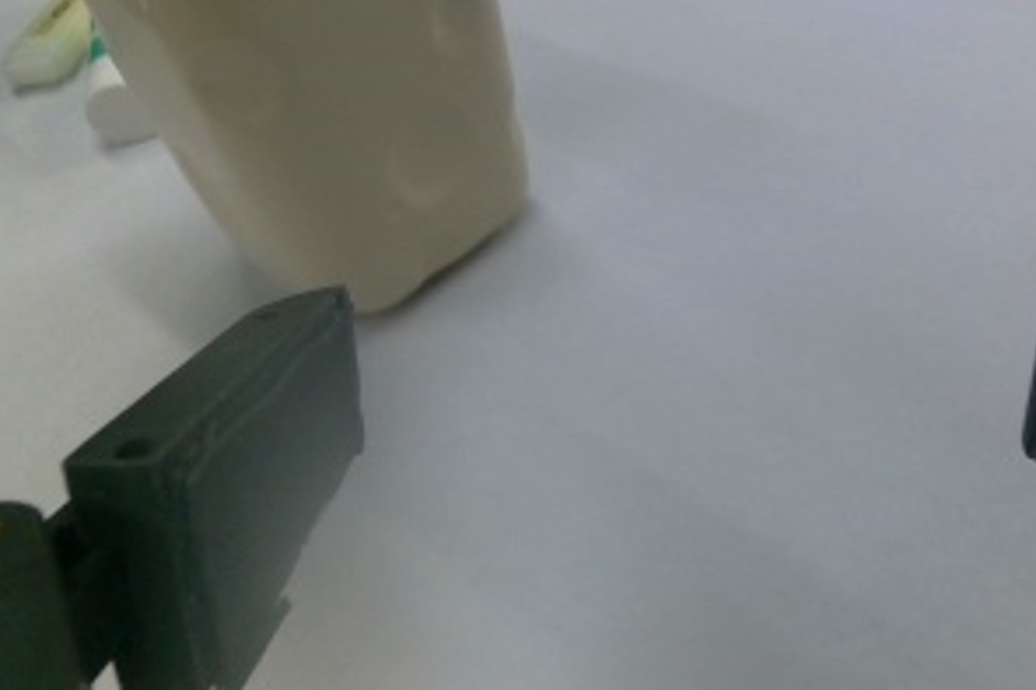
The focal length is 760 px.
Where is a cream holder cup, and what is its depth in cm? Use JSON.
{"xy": [299, 29], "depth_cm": 15.5}
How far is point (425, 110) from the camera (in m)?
0.188
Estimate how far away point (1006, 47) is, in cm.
29.4
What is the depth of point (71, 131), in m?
0.302
